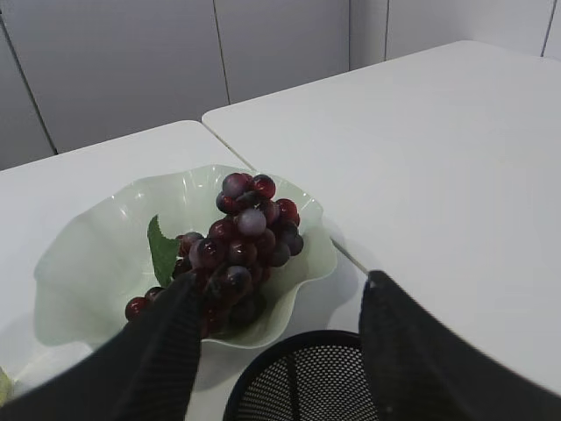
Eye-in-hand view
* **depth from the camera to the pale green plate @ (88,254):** 35.9 cm
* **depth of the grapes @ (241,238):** 27.3 cm
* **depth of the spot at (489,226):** 41.0 cm
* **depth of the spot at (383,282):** 10.9 cm
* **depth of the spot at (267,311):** 33.0 cm
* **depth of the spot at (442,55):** 85.0 cm
